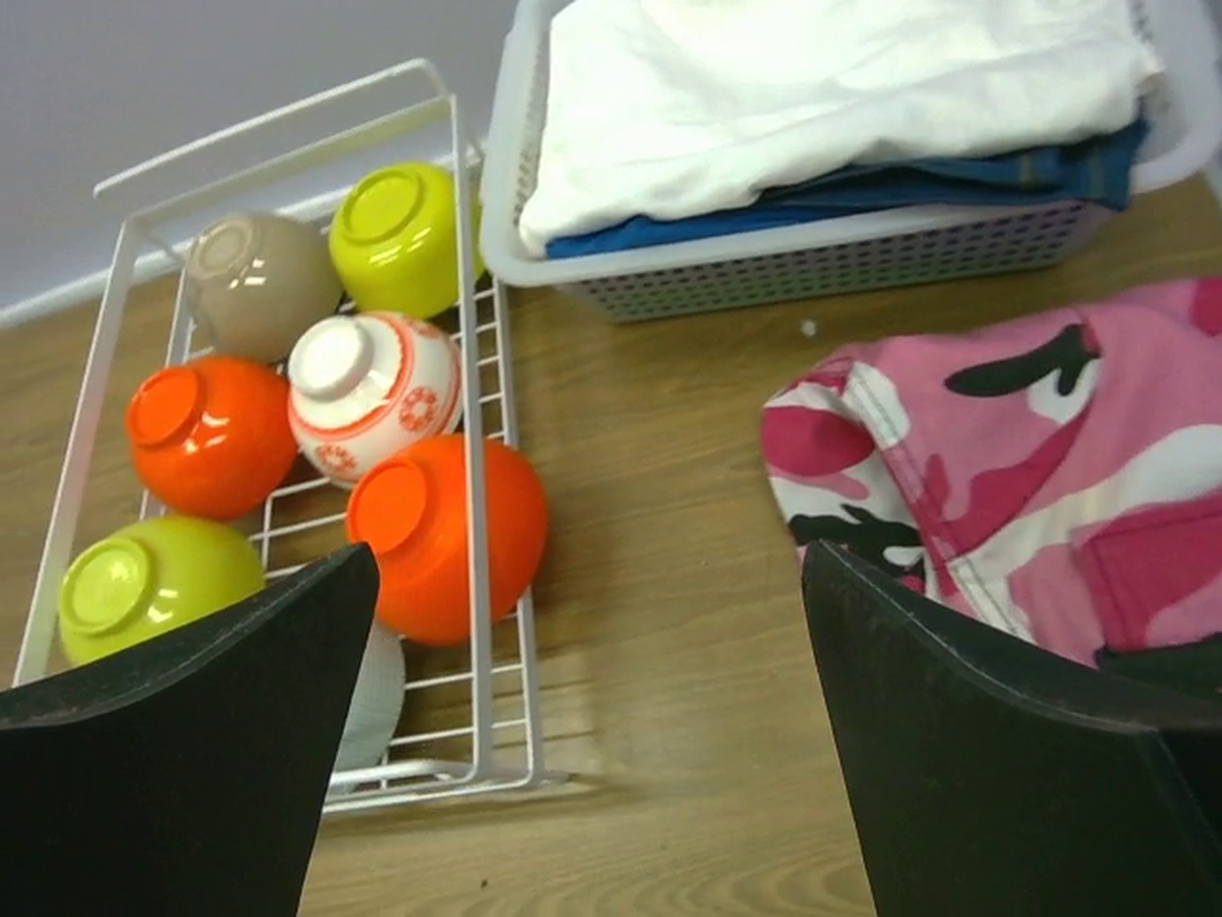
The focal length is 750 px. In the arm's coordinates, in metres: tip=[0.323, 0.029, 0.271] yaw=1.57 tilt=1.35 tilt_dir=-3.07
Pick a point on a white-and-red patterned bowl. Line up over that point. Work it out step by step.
White-and-red patterned bowl: pixel (375, 377)
Going straight down, the gripper lands at: (768, 727)
Offset right in the image ≈ -0.182 m
Offset up in the image ≈ 0.178 m
Image right, in the arm's axes = (cos(yaw), sin(yaw)) = (cos(1.57), sin(1.57)) = (0.001, 1.000)
Image up, in the arm's axes = (-sin(yaw), cos(yaw)) = (-1.000, 0.001)
Move = offset right × image right + offset up × image up = -0.182 × (0.001, 1.000) + 0.178 × (-1.000, 0.001) = (-0.178, -0.182) m
Target = tip + move = (0.323, 0.029) + (-0.178, -0.182) = (0.145, -0.153) m
Distance to move = √((-0.178)² + (-0.182)²) = 0.255 m
Lined up before the move (within 0.02 m)? 0.255 ≥ 0.02, so no
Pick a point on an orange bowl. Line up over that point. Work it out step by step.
Orange bowl: pixel (409, 505)
Going straight down, the gripper lands at: (768, 727)
Offset right in the image ≈ -0.141 m
Offset up in the image ≈ 0.092 m
Image right, in the arm's axes = (cos(yaw), sin(yaw)) = (cos(1.57), sin(1.57)) = (0.001, 1.000)
Image up, in the arm's axes = (-sin(yaw), cos(yaw)) = (-1.000, 0.001)
Move = offset right × image right + offset up × image up = -0.141 × (0.001, 1.000) + 0.092 × (-1.000, 0.001) = (-0.092, -0.141) m
Target = tip + move = (0.323, 0.029) + (-0.092, -0.141) = (0.231, -0.112) m
Distance to move = √((-0.092)² + (-0.141)²) = 0.168 m
Lined up before the move (within 0.02 m)? 0.168 ≥ 0.02, so no
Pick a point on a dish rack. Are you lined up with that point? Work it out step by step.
Dish rack: pixel (485, 746)
Going straight down, the gripper lands at: (768, 727)
Offset right in the image ≈ -0.103 m
Offset up in the image ≈ -0.014 m
Image right, in the arm's axes = (cos(yaw), sin(yaw)) = (cos(1.57), sin(1.57)) = (0.001, 1.000)
Image up, in the arm's axes = (-sin(yaw), cos(yaw)) = (-1.000, 0.001)
Move = offset right × image right + offset up × image up = -0.103 × (0.001, 1.000) + (-0.014) × (-1.000, 0.001) = (0.014, -0.103) m
Target = tip + move = (0.323, 0.029) + (0.014, -0.103) = (0.337, -0.074) m
Distance to move = √(0.014² + (-0.103)²) = 0.104 m
Lined up (within 0.02 m)? 0.104 ≥ 0.02, so no
